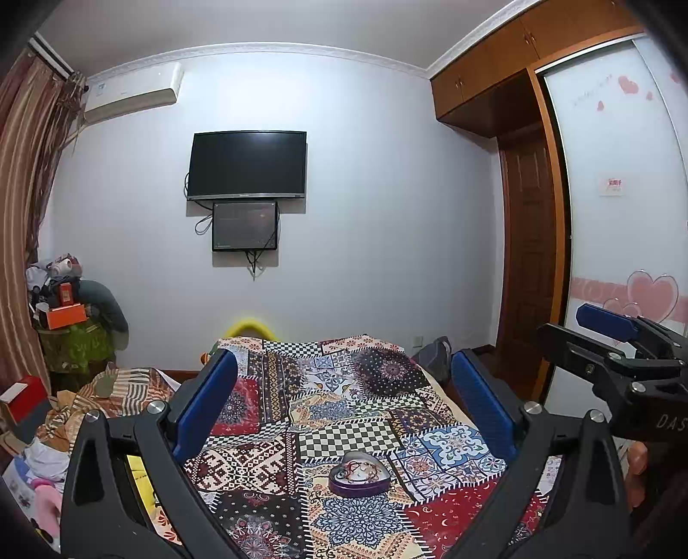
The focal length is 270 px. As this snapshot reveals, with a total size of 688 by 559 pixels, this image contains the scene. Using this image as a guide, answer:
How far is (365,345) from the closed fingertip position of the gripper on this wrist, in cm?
93.7

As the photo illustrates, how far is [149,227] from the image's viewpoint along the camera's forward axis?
4.297 ft

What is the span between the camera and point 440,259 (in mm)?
1928

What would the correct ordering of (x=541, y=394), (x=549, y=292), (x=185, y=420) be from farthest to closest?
1. (x=549, y=292)
2. (x=541, y=394)
3. (x=185, y=420)

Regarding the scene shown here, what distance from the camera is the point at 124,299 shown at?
50.74 inches

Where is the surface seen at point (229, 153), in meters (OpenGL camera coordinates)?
(-0.691, 0.743, -1.352)

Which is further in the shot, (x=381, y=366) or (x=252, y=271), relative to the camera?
(x=252, y=271)

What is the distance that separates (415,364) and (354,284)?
85.2cm

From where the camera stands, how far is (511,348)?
192.7 centimetres

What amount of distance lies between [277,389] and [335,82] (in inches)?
76.31

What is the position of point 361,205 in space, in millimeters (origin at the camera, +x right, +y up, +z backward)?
(112, 472, -1701)

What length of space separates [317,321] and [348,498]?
55.29 inches

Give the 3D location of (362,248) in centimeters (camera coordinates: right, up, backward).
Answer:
(11.8, 18.8, -173.4)

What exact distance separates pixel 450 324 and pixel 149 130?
272.4cm

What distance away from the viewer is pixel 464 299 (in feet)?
6.71

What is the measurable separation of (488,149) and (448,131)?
0.50 metres

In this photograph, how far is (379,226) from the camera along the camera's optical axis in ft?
5.75

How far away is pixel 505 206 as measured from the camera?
1958 millimetres

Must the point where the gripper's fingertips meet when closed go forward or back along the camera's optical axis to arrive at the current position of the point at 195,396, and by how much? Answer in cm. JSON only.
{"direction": "back", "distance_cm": 5.2}

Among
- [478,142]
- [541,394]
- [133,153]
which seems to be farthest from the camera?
[478,142]

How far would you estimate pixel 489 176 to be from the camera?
200.9 centimetres

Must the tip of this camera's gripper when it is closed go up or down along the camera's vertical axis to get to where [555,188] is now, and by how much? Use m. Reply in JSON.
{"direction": "up", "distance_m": 0.465}

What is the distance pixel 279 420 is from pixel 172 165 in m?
1.58

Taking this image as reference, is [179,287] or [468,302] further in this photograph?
[468,302]

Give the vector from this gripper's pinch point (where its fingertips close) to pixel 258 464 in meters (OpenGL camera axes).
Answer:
(-0.160, -0.313, -0.250)

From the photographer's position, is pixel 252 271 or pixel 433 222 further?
pixel 433 222

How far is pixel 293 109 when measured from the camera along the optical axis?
1.49 metres
